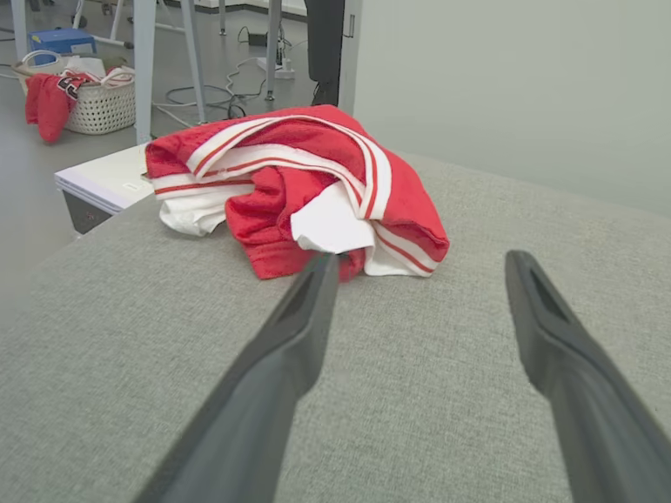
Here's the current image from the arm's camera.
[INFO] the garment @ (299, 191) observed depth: 282 mm.
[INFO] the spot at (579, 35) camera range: 532 mm.
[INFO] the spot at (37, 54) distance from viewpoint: 1318 mm.
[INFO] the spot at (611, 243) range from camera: 340 mm.
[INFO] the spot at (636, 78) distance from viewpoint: 525 mm.
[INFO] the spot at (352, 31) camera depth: 679 mm.
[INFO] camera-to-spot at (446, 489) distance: 191 mm.
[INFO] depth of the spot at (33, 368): 247 mm.
